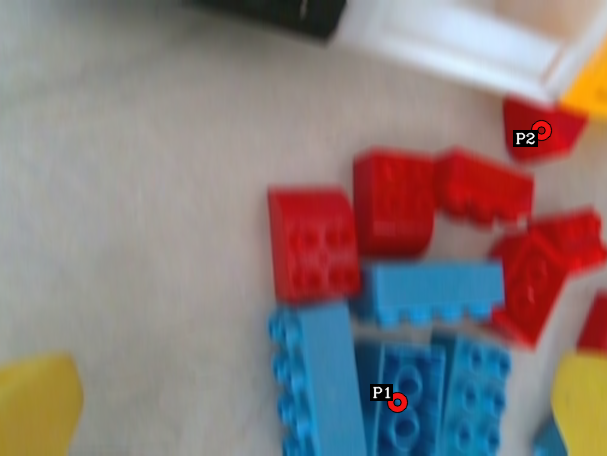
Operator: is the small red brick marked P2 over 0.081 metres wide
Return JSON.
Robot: {"value": false}
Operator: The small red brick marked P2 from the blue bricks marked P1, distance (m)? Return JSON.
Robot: {"value_m": 0.152}
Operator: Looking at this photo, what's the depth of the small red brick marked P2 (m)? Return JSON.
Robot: {"value_m": 0.240}
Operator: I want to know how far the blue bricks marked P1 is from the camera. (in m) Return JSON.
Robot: {"value_m": 0.196}
